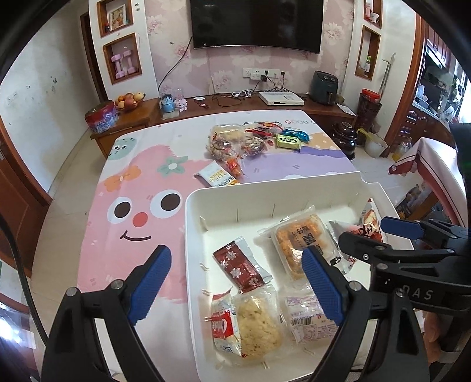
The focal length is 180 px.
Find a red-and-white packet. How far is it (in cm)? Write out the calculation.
Position in the image: (234, 257)
Endpoints: (229, 276), (254, 257)
Size in pixels = √((254 − 229)² + (276 − 257)²) = 31 px
Physical size ≈ 4.5 cm
Depth = focal length × physical size / size in pixels = 180 × 4.5 / 31 = 26.1 cm
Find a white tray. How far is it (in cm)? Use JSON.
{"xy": [220, 214], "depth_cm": 27.6}
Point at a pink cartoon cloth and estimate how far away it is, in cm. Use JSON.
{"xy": [138, 207], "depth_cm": 33.2}
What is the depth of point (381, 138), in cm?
140.6
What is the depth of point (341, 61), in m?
1.175
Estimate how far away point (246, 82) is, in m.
1.361
